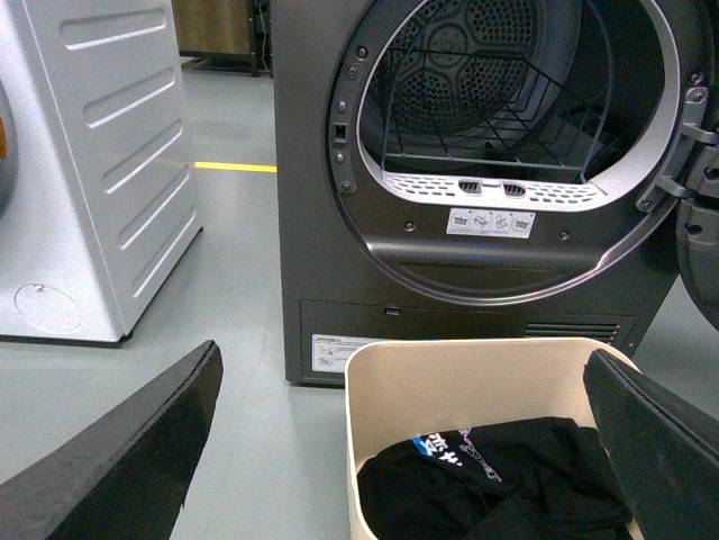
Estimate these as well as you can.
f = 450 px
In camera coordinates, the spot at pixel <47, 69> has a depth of 59 cm.
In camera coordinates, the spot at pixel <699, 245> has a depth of 57 cm.
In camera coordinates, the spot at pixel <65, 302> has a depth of 76 cm.
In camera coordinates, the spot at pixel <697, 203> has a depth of 55 cm.
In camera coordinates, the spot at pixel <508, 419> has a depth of 64 cm.
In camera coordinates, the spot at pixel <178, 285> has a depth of 102 cm.
